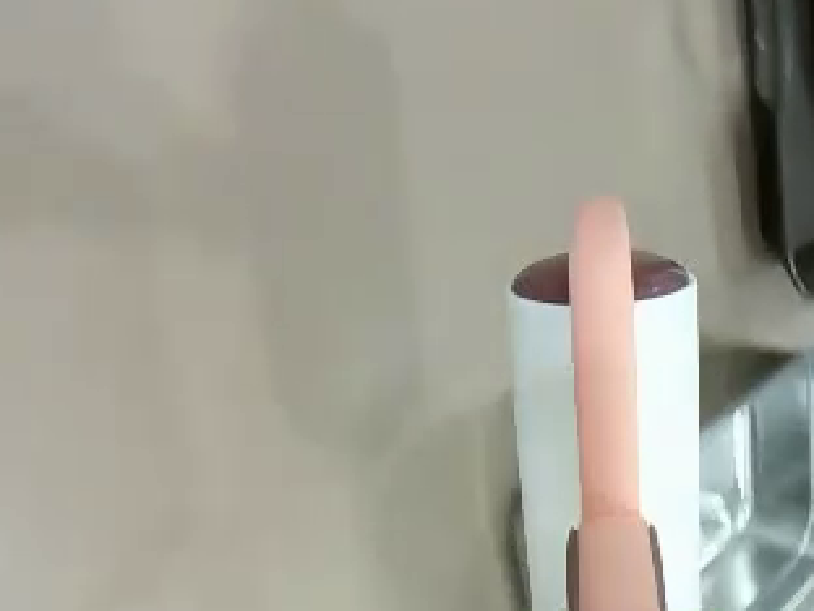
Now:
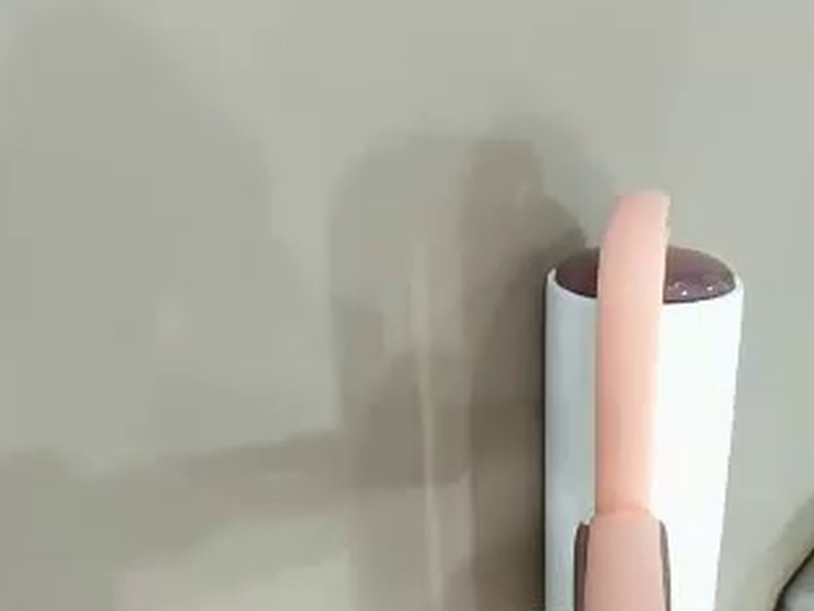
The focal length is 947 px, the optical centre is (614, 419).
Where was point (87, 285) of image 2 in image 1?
out of view
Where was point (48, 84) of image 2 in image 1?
out of view
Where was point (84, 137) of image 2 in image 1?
out of view
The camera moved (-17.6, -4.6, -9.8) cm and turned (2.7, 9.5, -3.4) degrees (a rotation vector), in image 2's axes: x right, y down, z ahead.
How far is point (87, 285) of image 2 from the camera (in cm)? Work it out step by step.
Match in image 1: out of view, so can't triangulate
Depth ≈ 11.9 cm
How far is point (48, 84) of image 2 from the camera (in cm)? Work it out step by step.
Match in image 1: out of view, so can't triangulate
Depth ≈ 10.5 cm
